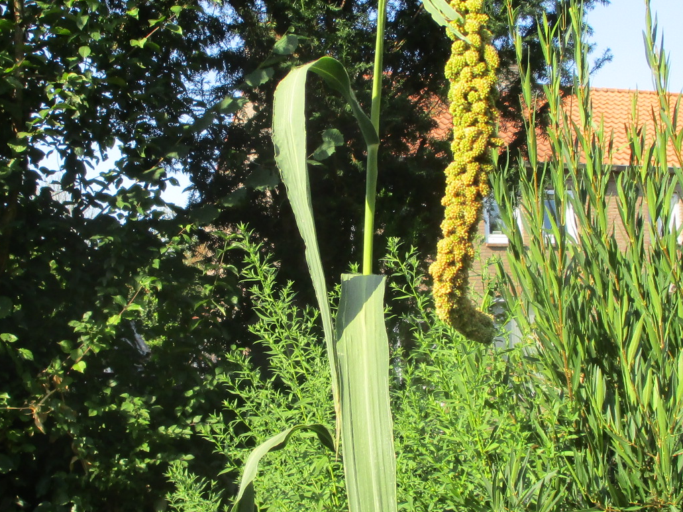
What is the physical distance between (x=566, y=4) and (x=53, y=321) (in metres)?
2.27

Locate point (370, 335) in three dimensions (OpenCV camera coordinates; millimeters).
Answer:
(33, 90, 970)

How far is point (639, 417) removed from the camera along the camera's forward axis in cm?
134

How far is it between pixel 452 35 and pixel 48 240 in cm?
261

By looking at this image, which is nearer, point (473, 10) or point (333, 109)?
point (473, 10)

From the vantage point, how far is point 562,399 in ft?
5.03

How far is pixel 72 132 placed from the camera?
3.43m

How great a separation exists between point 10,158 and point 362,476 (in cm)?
271

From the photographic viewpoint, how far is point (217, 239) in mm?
4069

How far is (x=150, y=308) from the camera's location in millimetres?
3301

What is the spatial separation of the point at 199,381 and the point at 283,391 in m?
0.47

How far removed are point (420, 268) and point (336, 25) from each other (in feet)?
4.12

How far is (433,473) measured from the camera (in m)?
1.78

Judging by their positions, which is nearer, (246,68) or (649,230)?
(649,230)

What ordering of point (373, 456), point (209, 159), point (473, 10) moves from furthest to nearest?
1. point (209, 159)
2. point (473, 10)
3. point (373, 456)

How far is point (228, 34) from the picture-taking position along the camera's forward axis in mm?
4442

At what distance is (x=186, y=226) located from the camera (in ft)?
11.3

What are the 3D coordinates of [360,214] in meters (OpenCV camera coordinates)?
(0.09, -0.20, 4.25)

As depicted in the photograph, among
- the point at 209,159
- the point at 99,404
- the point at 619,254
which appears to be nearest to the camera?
the point at 619,254

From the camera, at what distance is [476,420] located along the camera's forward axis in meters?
1.66

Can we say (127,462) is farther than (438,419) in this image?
Yes

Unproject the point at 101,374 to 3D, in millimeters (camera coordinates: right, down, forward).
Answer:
(-943, 466, 3334)

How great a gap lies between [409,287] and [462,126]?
138cm
